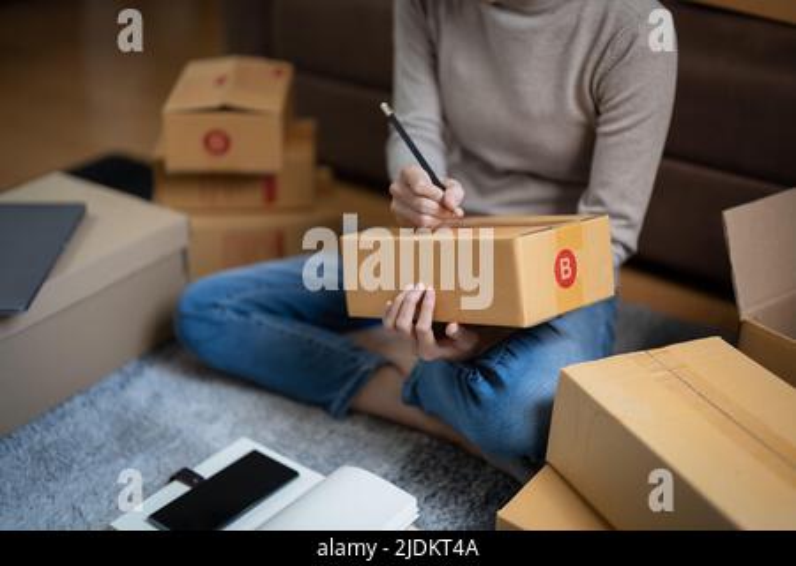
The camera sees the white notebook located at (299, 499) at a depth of 142.7 centimetres.
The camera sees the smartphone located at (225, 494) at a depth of 147.9 centimetres.
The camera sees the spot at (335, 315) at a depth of 170.9 centimetres.
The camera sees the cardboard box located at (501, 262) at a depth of 133.9 centimetres.
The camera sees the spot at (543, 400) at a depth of 145.8 centimetres.
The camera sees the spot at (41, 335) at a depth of 160.1 centimetres.
